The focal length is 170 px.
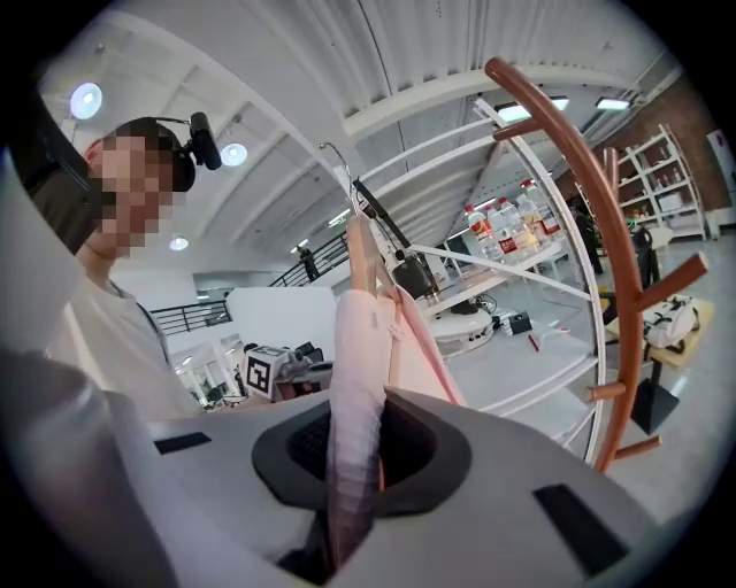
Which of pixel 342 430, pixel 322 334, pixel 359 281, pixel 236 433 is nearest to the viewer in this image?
pixel 236 433

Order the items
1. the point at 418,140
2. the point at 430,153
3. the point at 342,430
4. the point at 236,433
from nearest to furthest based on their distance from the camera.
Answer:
1. the point at 236,433
2. the point at 342,430
3. the point at 430,153
4. the point at 418,140

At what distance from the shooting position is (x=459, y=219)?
141.2 cm

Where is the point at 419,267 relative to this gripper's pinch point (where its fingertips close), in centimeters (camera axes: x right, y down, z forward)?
(14.5, -14.0, 34.6)

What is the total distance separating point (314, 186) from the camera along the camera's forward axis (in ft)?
15.452

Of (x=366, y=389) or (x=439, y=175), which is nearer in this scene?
(x=366, y=389)

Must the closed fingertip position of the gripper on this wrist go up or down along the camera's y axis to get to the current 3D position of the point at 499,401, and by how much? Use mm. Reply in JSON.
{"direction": "down", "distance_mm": 331}

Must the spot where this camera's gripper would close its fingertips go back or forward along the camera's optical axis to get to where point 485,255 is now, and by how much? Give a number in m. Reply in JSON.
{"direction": "forward", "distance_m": 0.403}

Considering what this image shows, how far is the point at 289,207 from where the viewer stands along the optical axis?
5.125 m

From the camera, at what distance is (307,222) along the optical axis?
5.538 metres

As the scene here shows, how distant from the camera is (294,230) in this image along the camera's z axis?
571.3 centimetres

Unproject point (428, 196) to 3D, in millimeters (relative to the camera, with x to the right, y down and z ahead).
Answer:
(279, -475, 712)

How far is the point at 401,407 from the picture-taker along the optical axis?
8.0cm

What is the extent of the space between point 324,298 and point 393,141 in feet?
10.539

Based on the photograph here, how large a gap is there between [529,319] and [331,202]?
586.2 centimetres

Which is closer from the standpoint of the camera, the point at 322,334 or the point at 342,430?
the point at 342,430

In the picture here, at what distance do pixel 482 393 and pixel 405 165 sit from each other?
919mm

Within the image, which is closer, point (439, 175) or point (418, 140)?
point (439, 175)

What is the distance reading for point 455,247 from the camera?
4.799 meters

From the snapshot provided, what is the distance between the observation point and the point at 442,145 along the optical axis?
43.4 centimetres

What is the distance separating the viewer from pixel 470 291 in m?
0.493

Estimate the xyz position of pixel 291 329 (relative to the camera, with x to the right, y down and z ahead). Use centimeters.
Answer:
(-175.9, 68.4, 377.9)

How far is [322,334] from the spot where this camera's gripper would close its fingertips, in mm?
3840

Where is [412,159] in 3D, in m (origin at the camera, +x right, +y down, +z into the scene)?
(0.144, -0.458, 0.467)

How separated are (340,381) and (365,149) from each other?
204.4cm

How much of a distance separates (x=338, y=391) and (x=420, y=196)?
813mm
